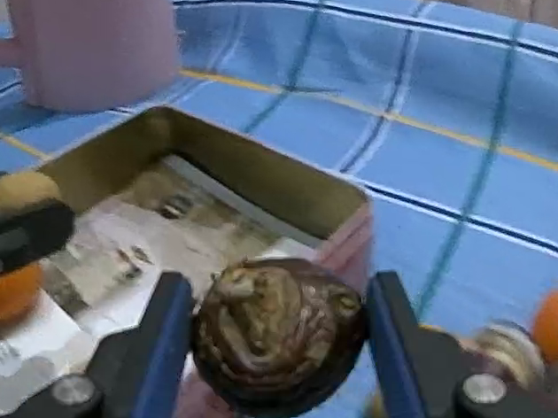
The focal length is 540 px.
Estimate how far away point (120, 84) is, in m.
0.406
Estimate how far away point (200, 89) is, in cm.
42.7
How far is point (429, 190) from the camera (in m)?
0.303
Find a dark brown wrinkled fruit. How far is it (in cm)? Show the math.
Position in the image: (278, 330)
Edges: (209, 291), (343, 381)
Size in the image = sqrt((343 - 209)^2 + (381 - 291)^2) = 161 px
Physical size: about 3.5 cm
Depth = focal length * physical size / size in the image = 540 * 3.5 / 161 = 11.7 cm
